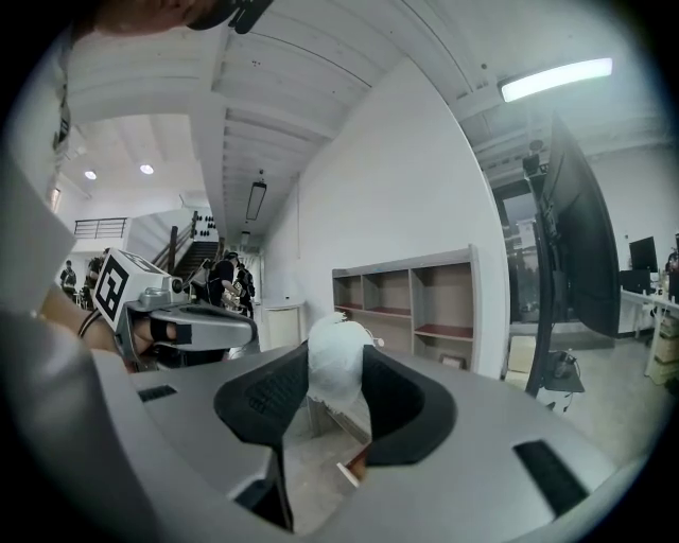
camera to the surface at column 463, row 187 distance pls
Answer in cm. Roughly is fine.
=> 56 cm.
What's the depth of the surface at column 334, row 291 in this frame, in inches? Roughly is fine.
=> 46 in.
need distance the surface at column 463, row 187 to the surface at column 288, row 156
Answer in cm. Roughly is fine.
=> 212 cm.
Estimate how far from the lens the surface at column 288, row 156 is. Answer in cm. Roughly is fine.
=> 184 cm.
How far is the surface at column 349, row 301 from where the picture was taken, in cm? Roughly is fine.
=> 120 cm.
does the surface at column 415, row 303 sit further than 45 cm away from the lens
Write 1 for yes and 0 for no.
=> 1
